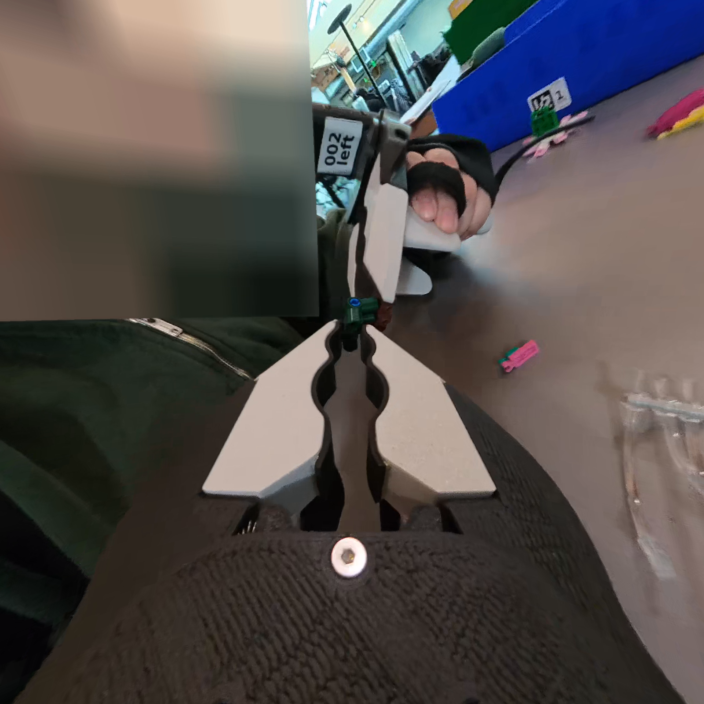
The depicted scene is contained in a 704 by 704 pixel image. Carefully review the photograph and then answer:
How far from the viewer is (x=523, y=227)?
0.864 feet

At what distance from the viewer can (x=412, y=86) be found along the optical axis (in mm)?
1423

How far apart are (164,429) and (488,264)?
0.288 meters

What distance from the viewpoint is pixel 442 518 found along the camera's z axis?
0.062 metres

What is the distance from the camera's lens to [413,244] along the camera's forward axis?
0.162 meters

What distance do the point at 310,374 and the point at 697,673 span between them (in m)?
0.132

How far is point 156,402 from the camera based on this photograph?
0.687 feet

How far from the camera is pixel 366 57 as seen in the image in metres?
4.386

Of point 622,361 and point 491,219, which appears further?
point 491,219

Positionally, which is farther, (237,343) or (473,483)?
(237,343)

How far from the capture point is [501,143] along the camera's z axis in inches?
16.57

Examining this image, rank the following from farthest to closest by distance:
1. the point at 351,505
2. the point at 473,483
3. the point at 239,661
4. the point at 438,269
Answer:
the point at 438,269
the point at 351,505
the point at 473,483
the point at 239,661

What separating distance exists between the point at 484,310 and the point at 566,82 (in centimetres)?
31.9

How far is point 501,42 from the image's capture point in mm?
500

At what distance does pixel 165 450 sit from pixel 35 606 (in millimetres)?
90

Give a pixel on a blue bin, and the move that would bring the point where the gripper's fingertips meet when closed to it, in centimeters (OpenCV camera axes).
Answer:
[571,76], offset (23.9, -28.6, 16.8)

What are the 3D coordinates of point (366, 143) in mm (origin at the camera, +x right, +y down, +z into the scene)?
(10, -147, 209)

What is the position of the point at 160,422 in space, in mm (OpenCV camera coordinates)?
(-133, 49, 206)

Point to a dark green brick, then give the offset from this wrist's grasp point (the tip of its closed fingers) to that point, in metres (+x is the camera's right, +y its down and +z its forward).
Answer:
[362,306], offset (0.005, -0.009, -0.009)
